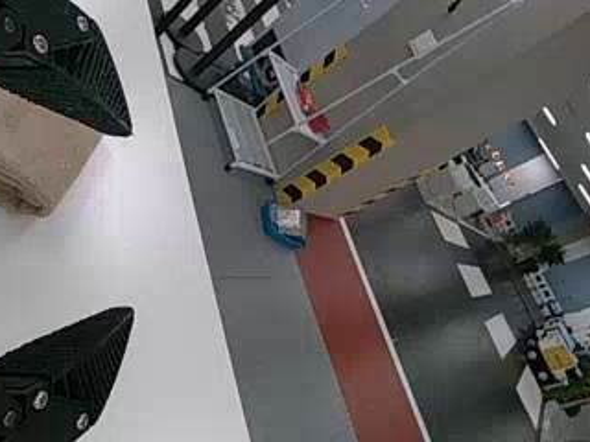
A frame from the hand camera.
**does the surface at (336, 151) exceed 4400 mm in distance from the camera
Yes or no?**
no

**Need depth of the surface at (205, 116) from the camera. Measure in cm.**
approximately 233.9 cm

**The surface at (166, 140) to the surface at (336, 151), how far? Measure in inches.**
approximately 71.1 in

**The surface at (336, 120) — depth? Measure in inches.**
approximately 93.4 in

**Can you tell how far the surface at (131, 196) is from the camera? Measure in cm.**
approximately 52.1 cm

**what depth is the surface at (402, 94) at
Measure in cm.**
approximately 216.3 cm

